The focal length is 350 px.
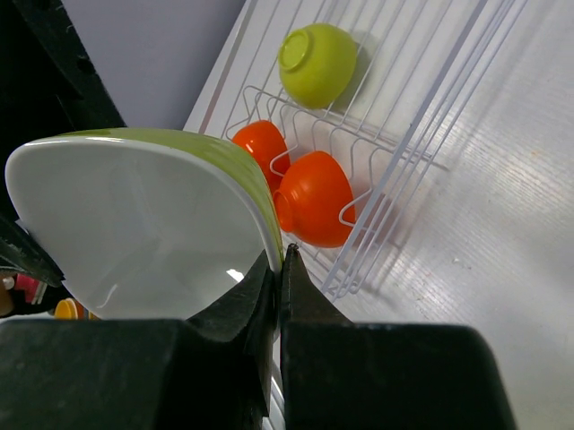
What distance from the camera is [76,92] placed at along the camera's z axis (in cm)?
18.0

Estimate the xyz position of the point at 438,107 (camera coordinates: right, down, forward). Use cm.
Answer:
(15.6, -11.5, 38.0)

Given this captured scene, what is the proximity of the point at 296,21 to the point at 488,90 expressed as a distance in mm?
347

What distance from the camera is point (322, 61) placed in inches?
17.03

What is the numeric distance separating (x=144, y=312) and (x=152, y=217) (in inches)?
1.94

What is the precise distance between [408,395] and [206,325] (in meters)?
0.051

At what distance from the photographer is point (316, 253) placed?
472mm

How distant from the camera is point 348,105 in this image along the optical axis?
1.541 ft

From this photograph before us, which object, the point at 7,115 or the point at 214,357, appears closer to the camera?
the point at 214,357

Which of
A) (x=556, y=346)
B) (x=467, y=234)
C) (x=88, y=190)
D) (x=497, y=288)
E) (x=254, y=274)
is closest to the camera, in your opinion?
(x=254, y=274)

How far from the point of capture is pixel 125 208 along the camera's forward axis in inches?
6.26

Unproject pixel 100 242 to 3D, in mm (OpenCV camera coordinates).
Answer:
(-91, 14, 163)

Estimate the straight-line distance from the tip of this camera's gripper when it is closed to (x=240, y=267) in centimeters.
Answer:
2.9

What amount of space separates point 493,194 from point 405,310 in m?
0.148

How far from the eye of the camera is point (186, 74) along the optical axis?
75.1 centimetres

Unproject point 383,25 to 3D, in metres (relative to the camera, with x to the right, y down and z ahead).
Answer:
(0.115, -0.242, 0.451)

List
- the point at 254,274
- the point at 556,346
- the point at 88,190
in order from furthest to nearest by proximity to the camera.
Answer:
1. the point at 556,346
2. the point at 88,190
3. the point at 254,274

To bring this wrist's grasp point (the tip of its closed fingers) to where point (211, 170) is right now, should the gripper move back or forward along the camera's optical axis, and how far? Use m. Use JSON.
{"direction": "back", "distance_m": 0.032}

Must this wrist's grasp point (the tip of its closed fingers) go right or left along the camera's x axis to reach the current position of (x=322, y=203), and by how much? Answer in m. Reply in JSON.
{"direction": "right", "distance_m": 0.034}

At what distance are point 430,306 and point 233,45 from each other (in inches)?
23.49

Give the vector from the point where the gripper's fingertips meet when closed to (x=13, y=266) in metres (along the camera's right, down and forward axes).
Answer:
(-0.121, 0.006, 0.007)

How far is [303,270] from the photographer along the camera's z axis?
11.8 cm

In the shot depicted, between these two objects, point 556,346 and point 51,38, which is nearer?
point 51,38

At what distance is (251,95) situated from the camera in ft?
2.052

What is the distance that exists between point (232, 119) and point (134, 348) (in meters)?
0.657

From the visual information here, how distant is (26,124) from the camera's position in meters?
0.184

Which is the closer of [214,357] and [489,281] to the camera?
[214,357]
